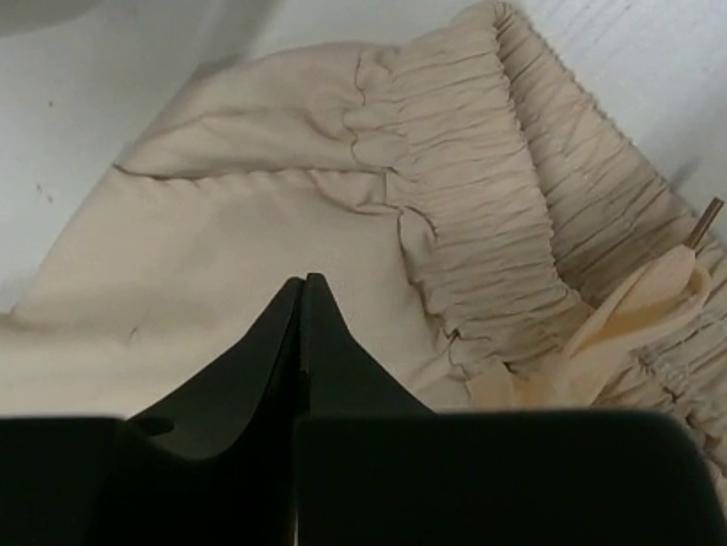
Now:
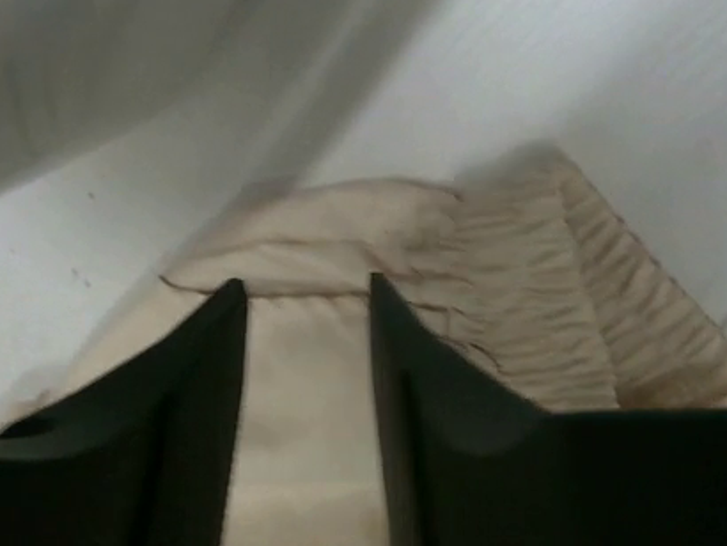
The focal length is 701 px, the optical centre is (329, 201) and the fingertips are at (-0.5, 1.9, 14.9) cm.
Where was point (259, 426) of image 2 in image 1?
[199, 308]
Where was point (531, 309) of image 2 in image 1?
[465, 162]
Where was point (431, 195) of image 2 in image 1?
[368, 51]
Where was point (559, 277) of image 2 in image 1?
[497, 127]
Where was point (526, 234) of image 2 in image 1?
[458, 76]
